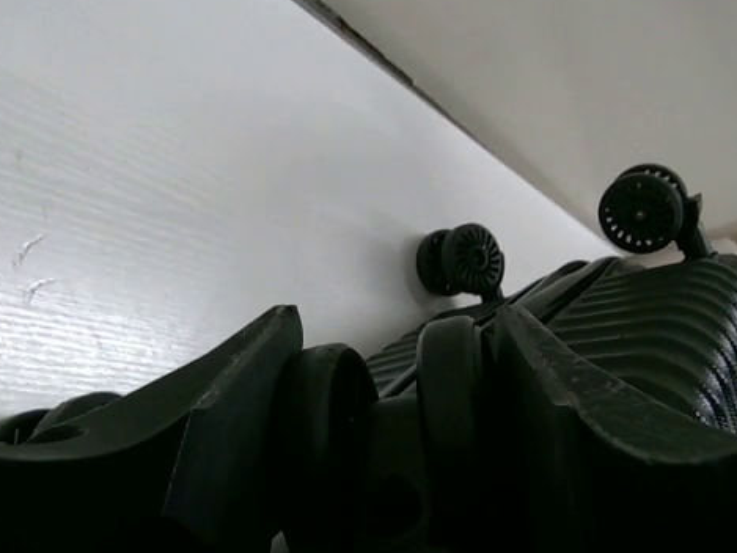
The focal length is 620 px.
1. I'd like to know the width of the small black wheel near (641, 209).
4.7 centimeters wide.
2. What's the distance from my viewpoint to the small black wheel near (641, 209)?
Estimated at 34.5 centimeters.
